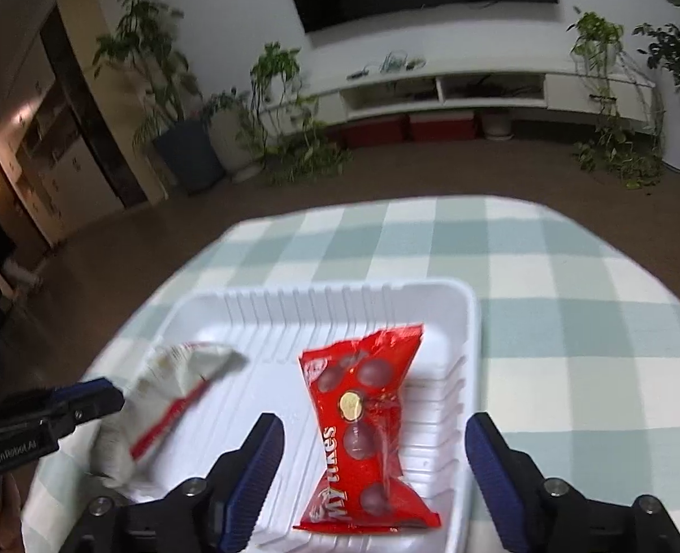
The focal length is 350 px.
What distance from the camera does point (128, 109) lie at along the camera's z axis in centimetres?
235.3

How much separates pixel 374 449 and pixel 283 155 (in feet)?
6.686

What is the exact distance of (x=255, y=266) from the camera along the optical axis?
37.7 centimetres

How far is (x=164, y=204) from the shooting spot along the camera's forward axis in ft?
8.635

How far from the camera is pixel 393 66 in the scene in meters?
1.606

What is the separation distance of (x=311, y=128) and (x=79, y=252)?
2830 mm

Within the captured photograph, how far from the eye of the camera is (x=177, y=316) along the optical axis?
1.025ft

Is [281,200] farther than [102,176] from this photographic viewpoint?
No

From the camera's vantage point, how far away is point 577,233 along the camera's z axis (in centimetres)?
27.4

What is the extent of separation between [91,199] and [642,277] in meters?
4.250

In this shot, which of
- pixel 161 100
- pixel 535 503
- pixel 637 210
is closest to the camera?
pixel 535 503

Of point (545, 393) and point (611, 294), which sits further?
point (611, 294)

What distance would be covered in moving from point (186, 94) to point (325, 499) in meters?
2.612

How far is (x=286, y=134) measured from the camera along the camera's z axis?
1.883 metres

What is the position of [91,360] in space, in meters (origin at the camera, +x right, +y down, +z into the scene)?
(-1.247, 0.352, 1.365)

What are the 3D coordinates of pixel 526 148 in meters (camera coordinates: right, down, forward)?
(0.892, -0.672, 1.458)

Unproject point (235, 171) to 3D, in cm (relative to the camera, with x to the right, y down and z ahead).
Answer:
(-69.3, -71.2, 216.9)

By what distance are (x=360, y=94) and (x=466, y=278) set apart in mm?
1784

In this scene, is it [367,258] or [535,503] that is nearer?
[535,503]

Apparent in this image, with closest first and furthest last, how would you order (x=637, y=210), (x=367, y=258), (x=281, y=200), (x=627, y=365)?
(x=627, y=365) < (x=367, y=258) < (x=637, y=210) < (x=281, y=200)

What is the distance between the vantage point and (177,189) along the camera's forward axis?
108.58 inches

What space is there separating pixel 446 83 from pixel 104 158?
117.42 inches

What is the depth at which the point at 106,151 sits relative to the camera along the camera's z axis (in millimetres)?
2559
